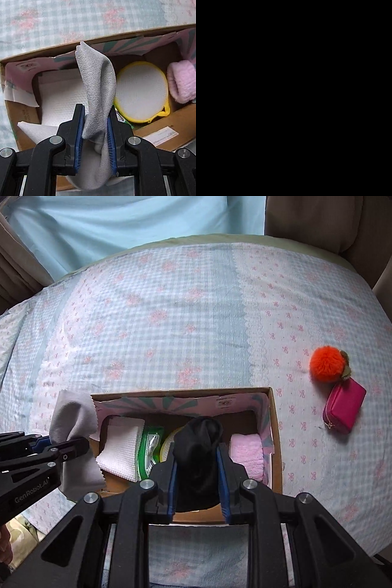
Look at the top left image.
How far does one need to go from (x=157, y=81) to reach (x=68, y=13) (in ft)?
0.676

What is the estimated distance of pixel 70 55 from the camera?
7.82 inches

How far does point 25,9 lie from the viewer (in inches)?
9.78

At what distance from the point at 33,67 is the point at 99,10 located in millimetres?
165

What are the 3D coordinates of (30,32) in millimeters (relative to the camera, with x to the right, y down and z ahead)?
(-121, -113, 256)

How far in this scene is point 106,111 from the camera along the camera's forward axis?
0.112 m

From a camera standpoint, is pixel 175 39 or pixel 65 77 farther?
pixel 175 39

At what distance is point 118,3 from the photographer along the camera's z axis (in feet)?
0.912

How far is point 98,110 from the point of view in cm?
10.6

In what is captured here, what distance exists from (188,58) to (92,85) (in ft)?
0.865

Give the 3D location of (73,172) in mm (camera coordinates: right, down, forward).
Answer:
(-11, 37, 73)

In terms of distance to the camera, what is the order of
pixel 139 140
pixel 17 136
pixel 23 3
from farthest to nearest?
pixel 23 3
pixel 17 136
pixel 139 140

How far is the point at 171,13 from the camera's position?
11.84 inches

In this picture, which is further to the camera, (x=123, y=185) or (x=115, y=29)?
(x=123, y=185)

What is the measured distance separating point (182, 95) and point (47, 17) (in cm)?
28.4

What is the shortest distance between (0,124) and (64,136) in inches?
9.25

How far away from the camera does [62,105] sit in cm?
25.2

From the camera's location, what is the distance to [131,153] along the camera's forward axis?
3.12 inches

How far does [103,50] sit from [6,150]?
7.40 inches

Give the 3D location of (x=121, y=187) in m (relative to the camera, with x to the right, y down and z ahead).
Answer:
(0.049, 0.193, 0.309)

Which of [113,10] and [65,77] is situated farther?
[113,10]

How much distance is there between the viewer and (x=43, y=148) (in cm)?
7.7

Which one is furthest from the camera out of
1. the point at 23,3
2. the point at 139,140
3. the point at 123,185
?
the point at 123,185
